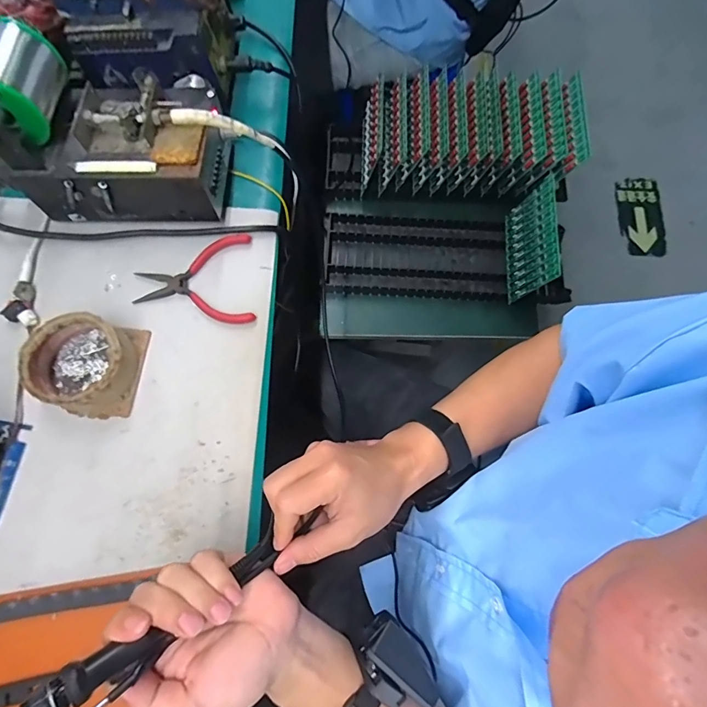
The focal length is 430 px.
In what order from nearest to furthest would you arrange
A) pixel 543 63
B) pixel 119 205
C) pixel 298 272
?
pixel 119 205, pixel 298 272, pixel 543 63

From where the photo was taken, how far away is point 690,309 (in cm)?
28.1

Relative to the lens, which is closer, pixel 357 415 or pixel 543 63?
pixel 357 415

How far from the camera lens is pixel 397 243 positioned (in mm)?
757

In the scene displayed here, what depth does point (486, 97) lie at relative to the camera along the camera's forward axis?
688 millimetres

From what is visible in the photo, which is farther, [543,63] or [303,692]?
[543,63]

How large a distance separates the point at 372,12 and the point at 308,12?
158 millimetres

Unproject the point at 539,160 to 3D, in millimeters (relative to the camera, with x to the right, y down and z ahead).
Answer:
(284, -296, 663)

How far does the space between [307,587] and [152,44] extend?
2.224ft

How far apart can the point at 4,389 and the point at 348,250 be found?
0.520 metres

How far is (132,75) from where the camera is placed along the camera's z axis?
0.459 m

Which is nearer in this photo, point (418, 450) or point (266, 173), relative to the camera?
point (418, 450)

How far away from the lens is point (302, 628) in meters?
0.320

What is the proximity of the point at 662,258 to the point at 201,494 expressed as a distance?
55.77 inches

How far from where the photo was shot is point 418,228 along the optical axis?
757 mm

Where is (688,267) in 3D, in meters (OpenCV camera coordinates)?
(0.963, -0.247, 1.245)

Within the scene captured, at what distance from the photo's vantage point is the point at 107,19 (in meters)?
0.420

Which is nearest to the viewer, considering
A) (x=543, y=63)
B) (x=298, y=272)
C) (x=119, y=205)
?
(x=119, y=205)

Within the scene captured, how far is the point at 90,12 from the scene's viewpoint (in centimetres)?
42.1

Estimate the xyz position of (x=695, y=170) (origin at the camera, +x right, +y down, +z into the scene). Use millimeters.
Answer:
(1024, -549, 1296)

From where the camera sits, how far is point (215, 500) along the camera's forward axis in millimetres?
391

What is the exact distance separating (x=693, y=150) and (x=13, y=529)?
184.6cm

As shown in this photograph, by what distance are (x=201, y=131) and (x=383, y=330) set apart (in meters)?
0.431
